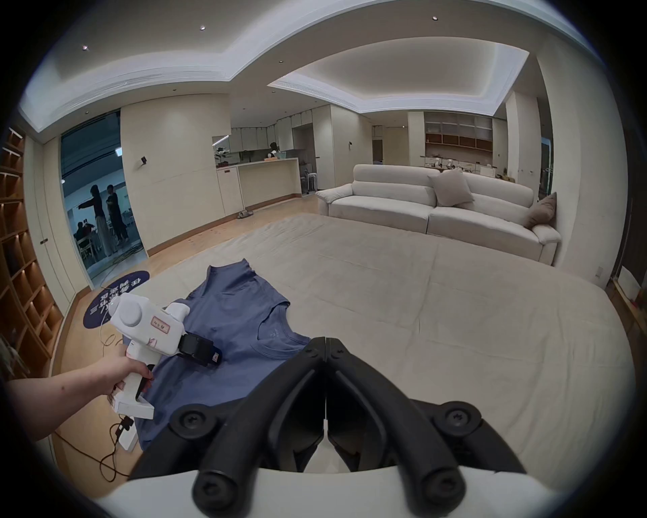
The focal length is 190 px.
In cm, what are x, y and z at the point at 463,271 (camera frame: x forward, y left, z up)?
(51.5, -45.6, -3.8)

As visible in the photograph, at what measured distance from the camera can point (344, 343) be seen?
1.123 ft

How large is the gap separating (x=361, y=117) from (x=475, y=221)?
18.296 ft

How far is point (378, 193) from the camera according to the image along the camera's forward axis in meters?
2.271

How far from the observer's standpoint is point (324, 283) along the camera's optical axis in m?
0.527

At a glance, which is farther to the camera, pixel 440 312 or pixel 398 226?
pixel 398 226

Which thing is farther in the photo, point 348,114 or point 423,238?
point 348,114

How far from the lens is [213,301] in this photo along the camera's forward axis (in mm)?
461

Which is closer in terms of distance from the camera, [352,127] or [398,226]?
[398,226]

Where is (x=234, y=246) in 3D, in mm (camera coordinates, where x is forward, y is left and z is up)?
(846, 420, 62)

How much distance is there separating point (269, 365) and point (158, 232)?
307.8cm

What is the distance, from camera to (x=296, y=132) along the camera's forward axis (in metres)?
4.930

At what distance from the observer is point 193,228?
8.690 ft

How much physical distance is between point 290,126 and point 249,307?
6.043 metres

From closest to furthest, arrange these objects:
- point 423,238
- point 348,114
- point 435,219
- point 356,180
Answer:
point 423,238 → point 435,219 → point 356,180 → point 348,114

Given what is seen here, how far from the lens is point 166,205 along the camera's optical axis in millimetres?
2181

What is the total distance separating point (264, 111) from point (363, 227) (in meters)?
4.907

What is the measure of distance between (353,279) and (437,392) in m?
0.361

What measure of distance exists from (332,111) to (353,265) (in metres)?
5.069

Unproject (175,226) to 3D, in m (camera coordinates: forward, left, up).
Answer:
(2.378, 2.290, 0.517)

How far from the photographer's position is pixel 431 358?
0.283 meters

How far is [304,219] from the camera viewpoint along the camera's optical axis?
1132 millimetres

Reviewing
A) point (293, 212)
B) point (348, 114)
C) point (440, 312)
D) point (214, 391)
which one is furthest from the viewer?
point (348, 114)
